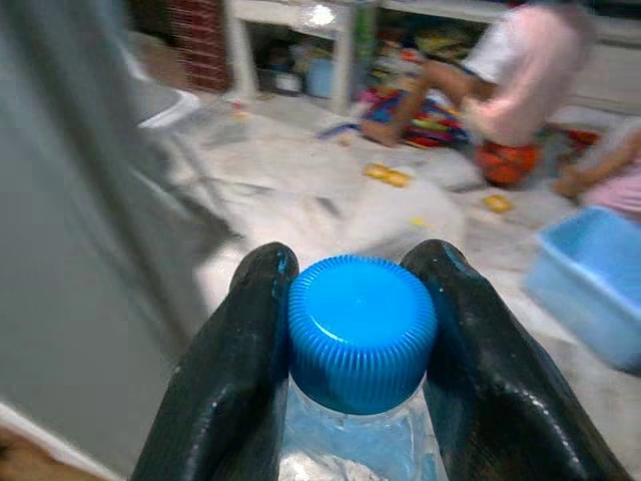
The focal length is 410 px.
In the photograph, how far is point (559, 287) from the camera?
90.8cm

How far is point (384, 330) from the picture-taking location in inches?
2.69

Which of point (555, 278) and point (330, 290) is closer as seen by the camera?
point (330, 290)

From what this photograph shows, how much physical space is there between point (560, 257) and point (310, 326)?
3.161 ft

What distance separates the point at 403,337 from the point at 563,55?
119.0 cm

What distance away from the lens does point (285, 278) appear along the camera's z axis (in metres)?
0.079

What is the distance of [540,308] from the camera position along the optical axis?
96.8 cm

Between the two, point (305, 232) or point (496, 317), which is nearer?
point (496, 317)

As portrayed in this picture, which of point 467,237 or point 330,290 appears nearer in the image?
point 330,290

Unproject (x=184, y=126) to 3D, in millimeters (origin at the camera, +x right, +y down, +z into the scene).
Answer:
(-273, -221, 818)

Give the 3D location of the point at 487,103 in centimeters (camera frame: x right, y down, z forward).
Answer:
(47.2, -36.8, 111.7)

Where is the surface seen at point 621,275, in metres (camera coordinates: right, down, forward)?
(0.731, 0.096, 0.959)

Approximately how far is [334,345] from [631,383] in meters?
1.085

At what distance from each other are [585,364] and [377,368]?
1.037m

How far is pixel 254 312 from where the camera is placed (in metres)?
0.067

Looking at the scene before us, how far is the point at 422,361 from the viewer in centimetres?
7.0

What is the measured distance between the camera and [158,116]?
0.790 meters

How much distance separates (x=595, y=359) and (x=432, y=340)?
1048mm

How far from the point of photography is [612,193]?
1058 mm

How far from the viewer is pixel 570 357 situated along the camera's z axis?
890mm
